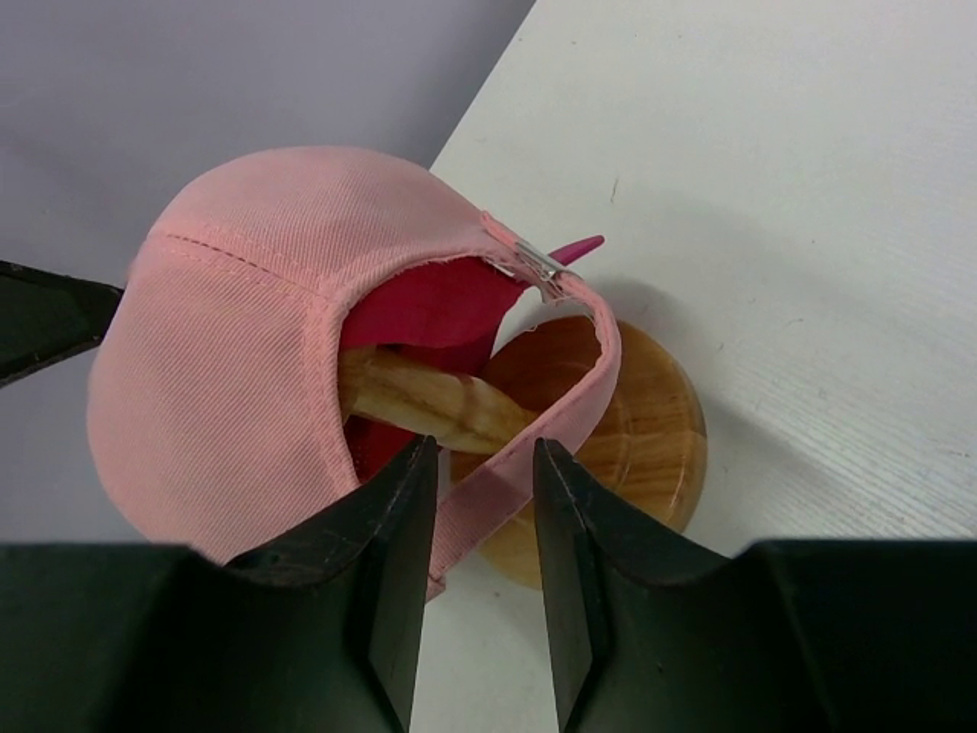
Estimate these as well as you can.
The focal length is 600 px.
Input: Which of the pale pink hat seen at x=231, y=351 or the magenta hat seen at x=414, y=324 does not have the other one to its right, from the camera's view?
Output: the magenta hat
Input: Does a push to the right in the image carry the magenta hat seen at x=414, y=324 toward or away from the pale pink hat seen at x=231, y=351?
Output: away from
